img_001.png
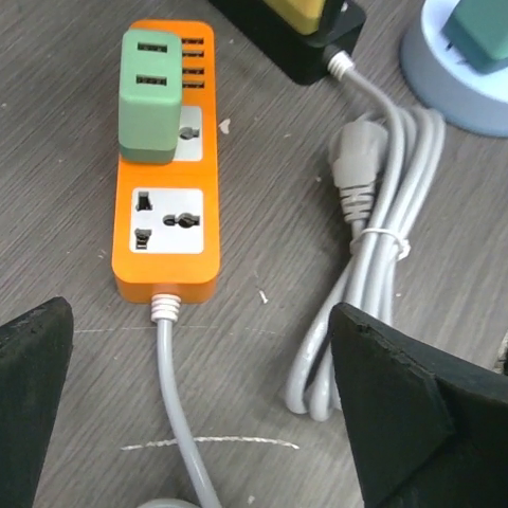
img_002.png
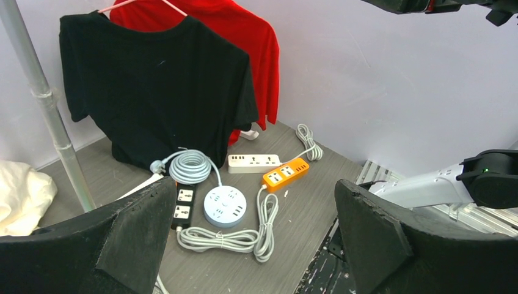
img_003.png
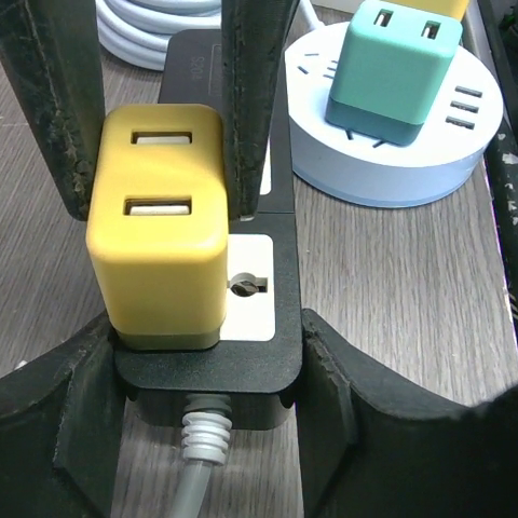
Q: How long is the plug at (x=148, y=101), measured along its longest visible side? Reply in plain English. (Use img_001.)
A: The actual length of the plug at (x=148, y=101) is close to 0.056 m.
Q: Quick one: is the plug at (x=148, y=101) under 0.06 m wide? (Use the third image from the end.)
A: Yes.
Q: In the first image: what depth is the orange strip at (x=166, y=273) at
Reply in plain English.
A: Looking through the camera, the orange strip at (x=166, y=273) is about 0.203 m away.
